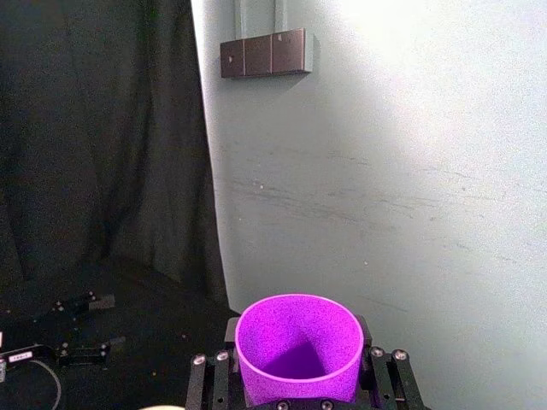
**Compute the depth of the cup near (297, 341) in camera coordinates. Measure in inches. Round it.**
About 6 inches from the camera.

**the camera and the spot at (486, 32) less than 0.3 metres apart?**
No.

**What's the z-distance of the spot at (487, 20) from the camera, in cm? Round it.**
Looks like 56 centimetres.

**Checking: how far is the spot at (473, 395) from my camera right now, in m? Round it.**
Somewhere near 0.71 metres.

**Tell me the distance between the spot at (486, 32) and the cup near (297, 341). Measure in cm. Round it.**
About 64 centimetres.

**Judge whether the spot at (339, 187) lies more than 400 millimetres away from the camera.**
Yes.

